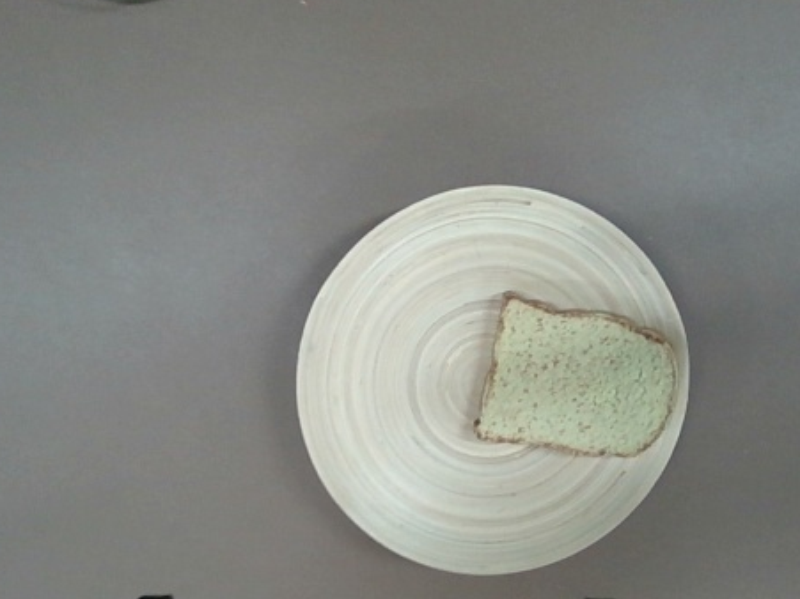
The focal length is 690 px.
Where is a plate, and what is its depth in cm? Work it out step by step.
Pixel: (394, 353)
Edges: (492, 186), (492, 573)
Size in pixels = 573 − 186 = 387 px
Actual size ≈ 30.5 cm
Depth = focal length × actual size ÷ size in pixels = 690 × 30.5 ÷ 387 = 54.4 cm
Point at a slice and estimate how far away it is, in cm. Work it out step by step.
Pixel: (580, 381)
Edges: (492, 365), (670, 404)
Size in pixels = √((670 − 492)² + (404 − 365)²) = 182 px
Actual size ≈ 13.9 cm
Depth = focal length × actual size ÷ size in pixels = 690 × 13.9 ÷ 182 = 52.7 cm
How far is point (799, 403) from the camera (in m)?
0.585
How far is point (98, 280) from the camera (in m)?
0.532
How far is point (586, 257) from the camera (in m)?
0.521
